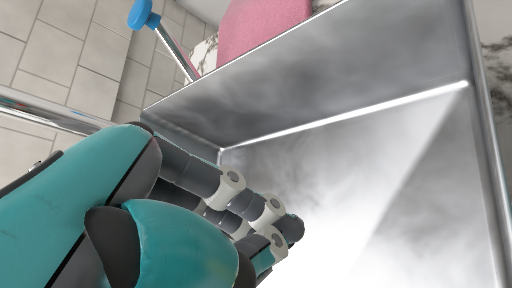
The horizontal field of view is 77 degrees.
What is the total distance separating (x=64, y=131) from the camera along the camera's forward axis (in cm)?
40.5

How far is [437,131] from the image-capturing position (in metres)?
0.278

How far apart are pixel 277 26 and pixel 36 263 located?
46.7 cm

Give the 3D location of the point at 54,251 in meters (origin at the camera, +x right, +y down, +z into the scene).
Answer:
(-0.028, 0.015, 0.045)

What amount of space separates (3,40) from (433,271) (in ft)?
3.176

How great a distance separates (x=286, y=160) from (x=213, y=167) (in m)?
0.302

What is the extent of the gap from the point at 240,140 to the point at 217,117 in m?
0.061

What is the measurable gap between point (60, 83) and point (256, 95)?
717 mm

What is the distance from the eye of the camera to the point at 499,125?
0.823 ft

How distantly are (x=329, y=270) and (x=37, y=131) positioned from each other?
781mm

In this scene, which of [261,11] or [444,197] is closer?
[444,197]

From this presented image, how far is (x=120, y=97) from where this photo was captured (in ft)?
3.206

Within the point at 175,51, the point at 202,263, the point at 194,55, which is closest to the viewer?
the point at 202,263

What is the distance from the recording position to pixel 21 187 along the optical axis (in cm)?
5.5

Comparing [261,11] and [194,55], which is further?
[194,55]

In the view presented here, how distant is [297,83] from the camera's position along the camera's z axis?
0.319m

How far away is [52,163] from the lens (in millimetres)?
64

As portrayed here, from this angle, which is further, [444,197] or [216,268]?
[444,197]

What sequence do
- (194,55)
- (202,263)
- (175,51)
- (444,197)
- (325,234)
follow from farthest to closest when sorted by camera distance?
(194,55), (175,51), (325,234), (444,197), (202,263)

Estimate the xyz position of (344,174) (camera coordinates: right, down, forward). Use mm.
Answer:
(91, 31, 330)

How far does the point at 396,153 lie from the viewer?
0.978 feet

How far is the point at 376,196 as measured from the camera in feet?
0.983

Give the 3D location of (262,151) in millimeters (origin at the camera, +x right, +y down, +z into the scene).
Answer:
(9, 10, 427)
